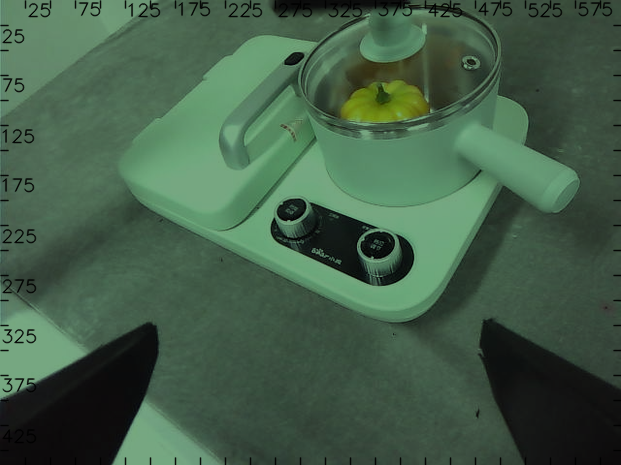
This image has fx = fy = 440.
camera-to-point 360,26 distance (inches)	15.0
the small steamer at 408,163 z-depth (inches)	13.0
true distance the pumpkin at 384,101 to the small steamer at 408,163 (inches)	3.2
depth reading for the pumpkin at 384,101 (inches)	15.0
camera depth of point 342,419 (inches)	13.2
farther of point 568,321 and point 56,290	point 56,290
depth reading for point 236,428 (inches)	13.8
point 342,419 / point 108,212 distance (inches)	15.3
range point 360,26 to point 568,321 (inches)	11.6
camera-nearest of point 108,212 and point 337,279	point 337,279
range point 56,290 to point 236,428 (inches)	11.0
